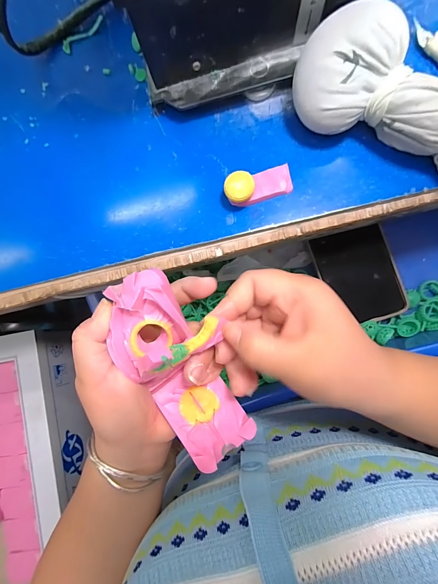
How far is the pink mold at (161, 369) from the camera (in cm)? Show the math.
Edge pixels: (123, 280), (251, 439)
Real size ~ 12.6 cm
Size in the image = sqrt((251 - 123)**2 + (439 - 280)**2) = 204 px
Focal length ~ 280 px
Distance = focal length * real size / size in the image = 280 * 12.6 / 204 = 17.3 cm
